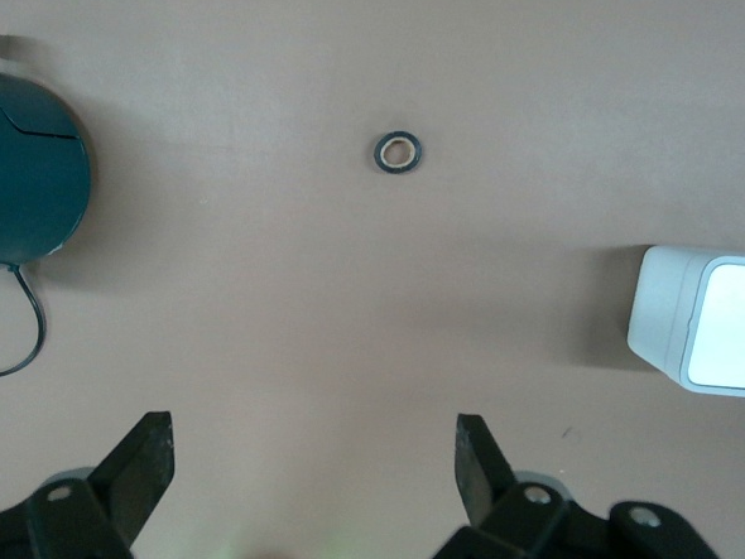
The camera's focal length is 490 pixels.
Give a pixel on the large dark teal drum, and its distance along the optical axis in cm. (0, 168), 45.2 cm
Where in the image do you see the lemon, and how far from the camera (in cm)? lemon not found
